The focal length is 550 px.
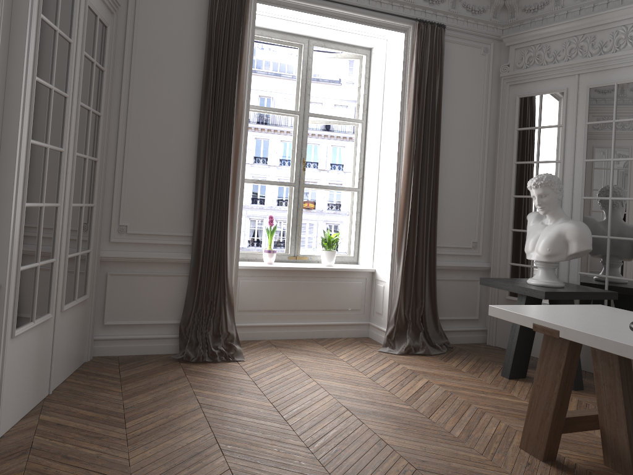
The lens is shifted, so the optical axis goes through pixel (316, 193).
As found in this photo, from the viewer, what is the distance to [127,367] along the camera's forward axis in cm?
402

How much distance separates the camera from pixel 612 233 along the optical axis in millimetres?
4648

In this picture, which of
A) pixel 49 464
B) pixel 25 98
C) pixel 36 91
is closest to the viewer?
pixel 49 464

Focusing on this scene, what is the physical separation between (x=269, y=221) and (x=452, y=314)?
2052mm

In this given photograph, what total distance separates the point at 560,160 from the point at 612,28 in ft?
3.97

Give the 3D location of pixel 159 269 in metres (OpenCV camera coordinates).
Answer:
(-1.28, 0.62, 4.44)

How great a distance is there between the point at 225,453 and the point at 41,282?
1.44 metres

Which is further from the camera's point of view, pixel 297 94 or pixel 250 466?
pixel 297 94

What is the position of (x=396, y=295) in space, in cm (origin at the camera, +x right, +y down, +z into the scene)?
(75, 95, 510)

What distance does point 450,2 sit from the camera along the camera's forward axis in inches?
214

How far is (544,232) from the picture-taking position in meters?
4.45

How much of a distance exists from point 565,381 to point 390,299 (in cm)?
246

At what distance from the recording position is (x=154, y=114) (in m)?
4.43

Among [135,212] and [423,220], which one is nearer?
[135,212]

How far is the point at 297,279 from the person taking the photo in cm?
525

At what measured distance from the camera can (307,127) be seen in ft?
18.4

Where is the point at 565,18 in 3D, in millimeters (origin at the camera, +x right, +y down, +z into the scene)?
(2346, -1648, 5151)

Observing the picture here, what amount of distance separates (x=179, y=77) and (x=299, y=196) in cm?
175

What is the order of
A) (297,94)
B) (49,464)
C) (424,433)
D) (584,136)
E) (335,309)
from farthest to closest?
(297,94)
(335,309)
(584,136)
(424,433)
(49,464)

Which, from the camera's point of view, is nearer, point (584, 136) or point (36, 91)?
point (36, 91)

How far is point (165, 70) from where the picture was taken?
4465mm

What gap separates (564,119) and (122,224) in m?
4.00

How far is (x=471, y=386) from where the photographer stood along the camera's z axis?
4087 millimetres
